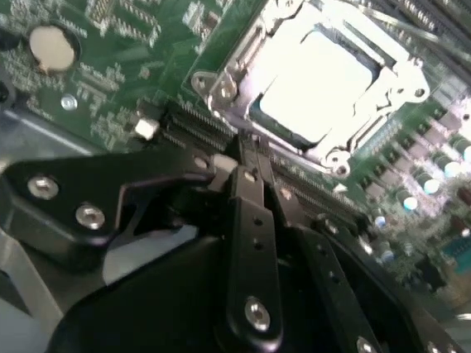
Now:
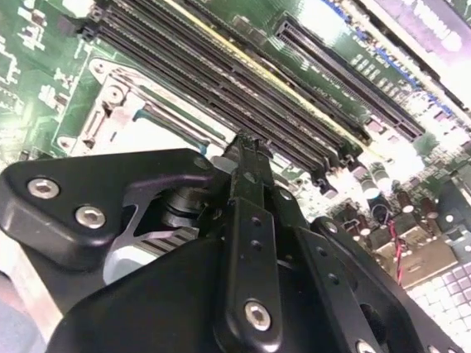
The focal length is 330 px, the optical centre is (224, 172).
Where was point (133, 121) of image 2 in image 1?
[302, 39]
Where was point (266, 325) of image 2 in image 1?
on the gripper
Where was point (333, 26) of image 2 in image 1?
out of view
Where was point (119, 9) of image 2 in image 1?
out of view
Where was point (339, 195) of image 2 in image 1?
out of view
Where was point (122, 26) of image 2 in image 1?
out of view
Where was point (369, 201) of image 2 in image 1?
out of view
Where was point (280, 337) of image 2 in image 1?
on the gripper
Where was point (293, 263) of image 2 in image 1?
on the gripper
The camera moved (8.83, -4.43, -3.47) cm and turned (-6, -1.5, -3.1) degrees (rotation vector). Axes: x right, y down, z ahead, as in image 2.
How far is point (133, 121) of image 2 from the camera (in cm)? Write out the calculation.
In image 1: (302, 39)
Lens distortion: small
With the camera's turn undone = (302, 39) rotated by (6, 1.5, 3.1) degrees = (324, 1)
Parallax in x = 324 - 133 = 191 px
Pixels from centre = 324 - 224 = 100 px
Depth = (focal length * move right - pixels from centre * move ahead) / parallax = (330 * 8.83 - 100 * (-3.47)) / 191 = (2913.9 - (-347)) / 191 = 3260.9 / 191 = 17.1 cm
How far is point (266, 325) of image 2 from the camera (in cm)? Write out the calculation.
In image 1: it moves with the camera, so can't triangulate
Depth by eye ~ 6.2 cm
